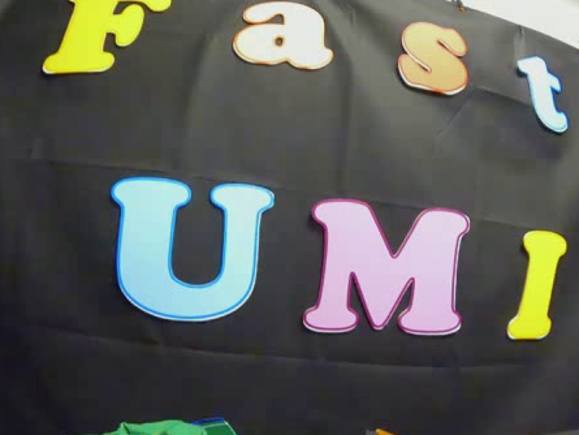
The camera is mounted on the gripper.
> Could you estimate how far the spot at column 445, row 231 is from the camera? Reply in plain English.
Relative to the camera, the spot at column 445, row 231 sits at a depth of 1.054 metres.
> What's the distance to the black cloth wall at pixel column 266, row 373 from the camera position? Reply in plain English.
The depth of the black cloth wall at pixel column 266, row 373 is 0.941 metres.
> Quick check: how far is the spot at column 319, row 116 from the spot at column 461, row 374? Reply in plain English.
The spot at column 319, row 116 and the spot at column 461, row 374 sit about 0.863 metres from each other.
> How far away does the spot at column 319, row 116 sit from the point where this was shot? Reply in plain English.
The range from the camera to the spot at column 319, row 116 is 1.053 metres.
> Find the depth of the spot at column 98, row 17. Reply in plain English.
The range from the camera to the spot at column 98, row 17 is 1.023 metres.
